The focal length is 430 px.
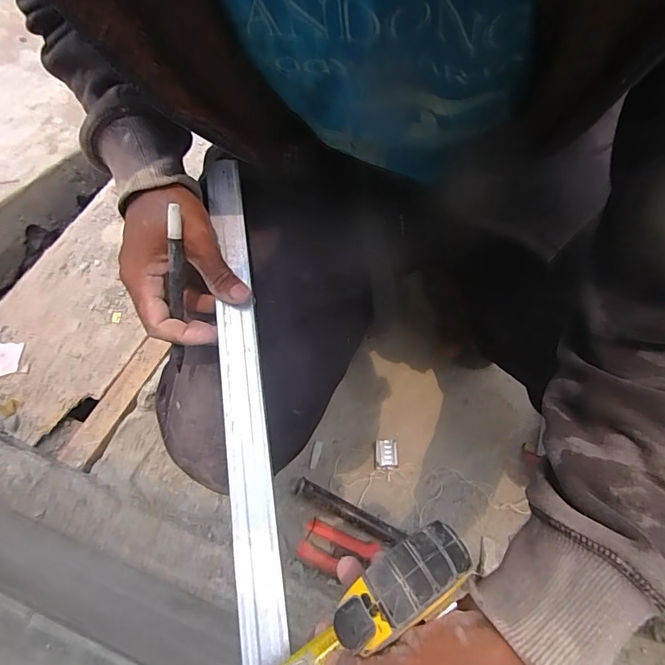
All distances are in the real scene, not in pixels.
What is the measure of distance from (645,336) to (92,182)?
0.882 metres

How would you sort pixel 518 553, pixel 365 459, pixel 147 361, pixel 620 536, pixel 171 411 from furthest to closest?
pixel 147 361
pixel 365 459
pixel 171 411
pixel 518 553
pixel 620 536

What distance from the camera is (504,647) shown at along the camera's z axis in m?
0.193

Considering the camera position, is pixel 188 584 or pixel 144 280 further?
pixel 188 584

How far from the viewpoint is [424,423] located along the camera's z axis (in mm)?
601

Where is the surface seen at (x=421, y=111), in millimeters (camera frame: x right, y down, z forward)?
(59, -144, 271)

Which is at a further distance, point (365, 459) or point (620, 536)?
point (365, 459)

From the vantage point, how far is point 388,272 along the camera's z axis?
1.323 ft

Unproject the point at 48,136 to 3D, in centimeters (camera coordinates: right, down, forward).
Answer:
(-47.7, -33.6, 77.4)

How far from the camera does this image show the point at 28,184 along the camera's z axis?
72.7 centimetres

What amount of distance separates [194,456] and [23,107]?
2.543ft

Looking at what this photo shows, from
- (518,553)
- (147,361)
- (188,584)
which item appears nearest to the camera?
(518,553)

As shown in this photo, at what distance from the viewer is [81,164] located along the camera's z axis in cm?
78.3

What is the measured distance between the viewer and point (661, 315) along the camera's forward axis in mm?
210

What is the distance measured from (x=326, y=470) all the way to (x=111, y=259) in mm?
486

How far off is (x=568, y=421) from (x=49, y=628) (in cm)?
35.0

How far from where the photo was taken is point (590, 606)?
0.188 metres

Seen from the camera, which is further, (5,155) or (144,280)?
(5,155)

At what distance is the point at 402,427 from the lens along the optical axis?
0.598 m

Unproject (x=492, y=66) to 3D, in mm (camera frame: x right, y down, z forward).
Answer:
(85, -140, 215)

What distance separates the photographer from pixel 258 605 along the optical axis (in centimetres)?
27.5

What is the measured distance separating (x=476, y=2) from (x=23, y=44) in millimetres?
1090

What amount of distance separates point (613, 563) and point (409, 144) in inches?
11.23
